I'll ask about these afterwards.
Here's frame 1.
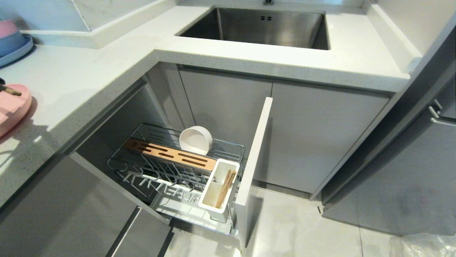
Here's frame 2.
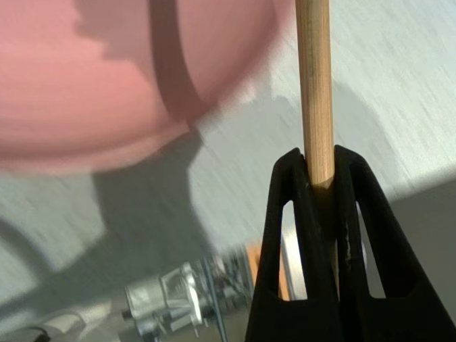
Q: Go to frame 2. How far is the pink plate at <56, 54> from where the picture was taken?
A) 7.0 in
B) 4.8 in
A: A) 7.0 in
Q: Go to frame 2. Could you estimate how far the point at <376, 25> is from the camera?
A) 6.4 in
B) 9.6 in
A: B) 9.6 in
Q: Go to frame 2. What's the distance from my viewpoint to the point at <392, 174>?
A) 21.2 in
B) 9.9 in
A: B) 9.9 in
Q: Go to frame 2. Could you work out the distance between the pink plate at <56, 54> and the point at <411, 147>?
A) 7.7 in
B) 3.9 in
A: A) 7.7 in
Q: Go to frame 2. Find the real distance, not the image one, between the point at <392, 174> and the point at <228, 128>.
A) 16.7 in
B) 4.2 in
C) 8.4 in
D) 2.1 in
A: B) 4.2 in
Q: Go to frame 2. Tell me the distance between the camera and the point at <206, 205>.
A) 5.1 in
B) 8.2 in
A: B) 8.2 in
